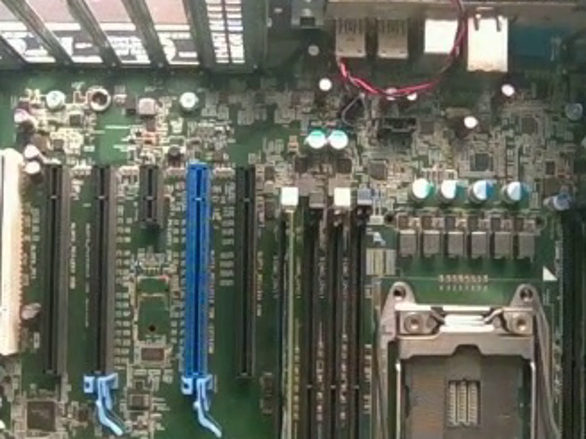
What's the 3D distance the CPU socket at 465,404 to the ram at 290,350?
8 cm

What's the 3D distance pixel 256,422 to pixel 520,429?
12 cm

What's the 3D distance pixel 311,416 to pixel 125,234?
11 cm

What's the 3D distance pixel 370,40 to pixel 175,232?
12 cm

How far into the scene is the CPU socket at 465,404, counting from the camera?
30 cm

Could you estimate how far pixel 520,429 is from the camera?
31 cm

